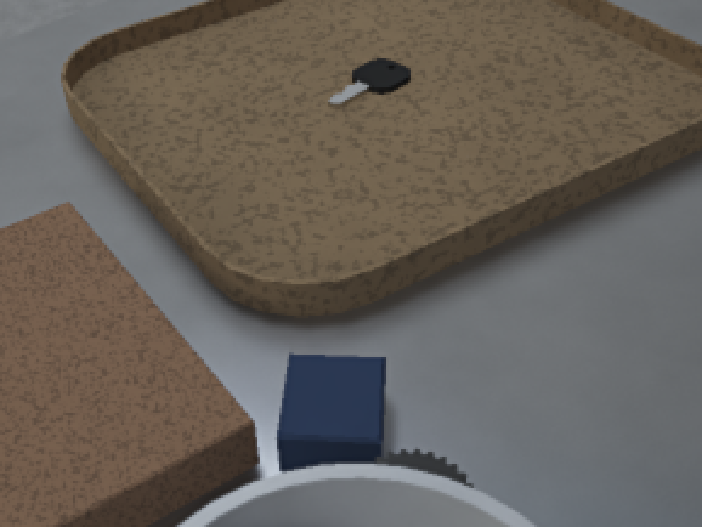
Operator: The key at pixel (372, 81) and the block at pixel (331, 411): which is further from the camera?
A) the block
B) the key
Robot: B) the key
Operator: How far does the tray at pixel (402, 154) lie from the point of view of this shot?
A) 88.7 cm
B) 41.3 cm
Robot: B) 41.3 cm
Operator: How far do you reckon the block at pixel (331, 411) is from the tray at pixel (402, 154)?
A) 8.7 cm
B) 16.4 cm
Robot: B) 16.4 cm
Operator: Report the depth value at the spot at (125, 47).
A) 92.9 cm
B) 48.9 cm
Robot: B) 48.9 cm
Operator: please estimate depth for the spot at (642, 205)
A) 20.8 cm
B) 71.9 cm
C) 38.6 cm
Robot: C) 38.6 cm
